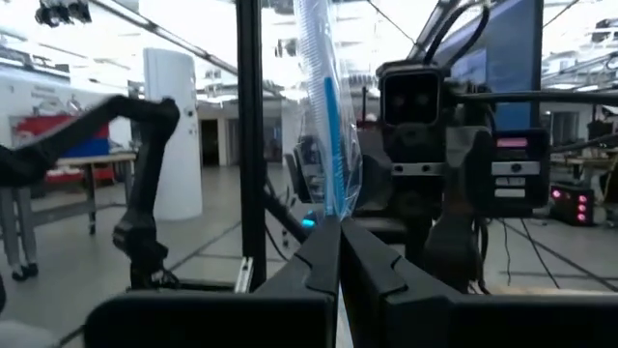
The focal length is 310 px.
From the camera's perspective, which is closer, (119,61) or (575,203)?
(575,203)

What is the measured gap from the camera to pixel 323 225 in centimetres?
9.5

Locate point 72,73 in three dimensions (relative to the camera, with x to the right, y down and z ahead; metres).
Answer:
(-3.335, -1.422, 4.393)

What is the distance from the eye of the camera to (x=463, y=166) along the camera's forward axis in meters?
0.218

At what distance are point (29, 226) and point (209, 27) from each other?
3180 millimetres

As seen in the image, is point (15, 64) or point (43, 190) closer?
point (43, 190)

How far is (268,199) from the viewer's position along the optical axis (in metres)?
0.564

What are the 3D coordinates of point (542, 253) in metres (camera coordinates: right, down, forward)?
(2.314, 0.783, 3.089)

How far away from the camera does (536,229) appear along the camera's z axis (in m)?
3.796

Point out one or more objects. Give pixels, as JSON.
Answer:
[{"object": "wrapped blue toothbrush", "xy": [328, 136]}]

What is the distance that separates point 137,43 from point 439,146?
5.225m

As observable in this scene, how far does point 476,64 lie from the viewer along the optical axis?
0.930m

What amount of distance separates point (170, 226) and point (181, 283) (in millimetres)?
3685

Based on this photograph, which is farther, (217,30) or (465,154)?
(217,30)

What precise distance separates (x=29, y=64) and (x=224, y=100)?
253.8 cm

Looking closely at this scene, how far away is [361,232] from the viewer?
0.089 meters

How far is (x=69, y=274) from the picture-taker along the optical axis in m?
2.637

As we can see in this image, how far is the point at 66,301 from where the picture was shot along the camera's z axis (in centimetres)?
221.3
